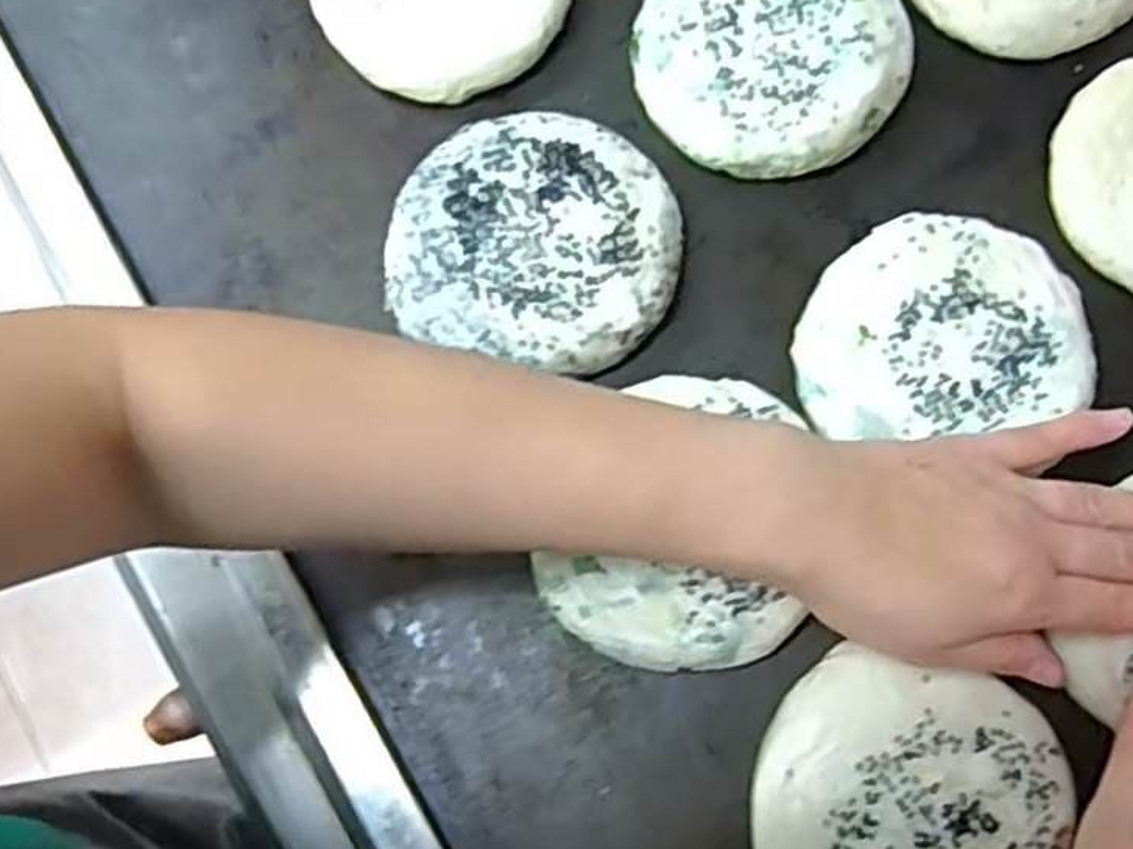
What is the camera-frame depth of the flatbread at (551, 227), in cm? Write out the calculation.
Edge pixels: (384, 244), (685, 244)
Actual span parallel to the image plane ~ 12.9 cm
Span in the image = 685 - 384 = 301 px
Focal length ~ 1030 px
Depth = focal length * actual span / span in the image = 1030 * 12.9 / 301 = 44.1 cm
